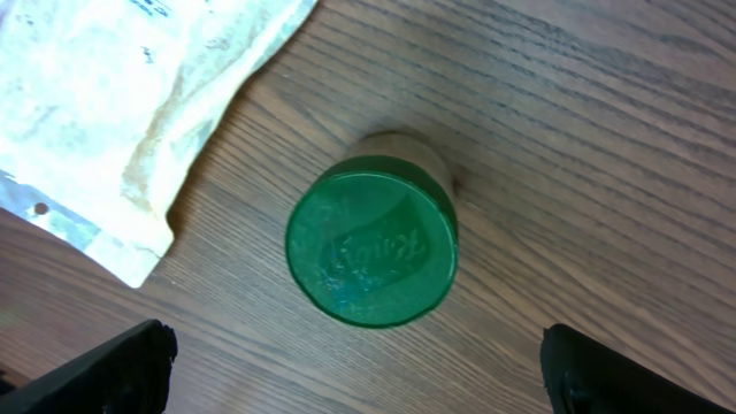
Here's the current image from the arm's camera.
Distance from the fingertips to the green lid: 4.8 cm.
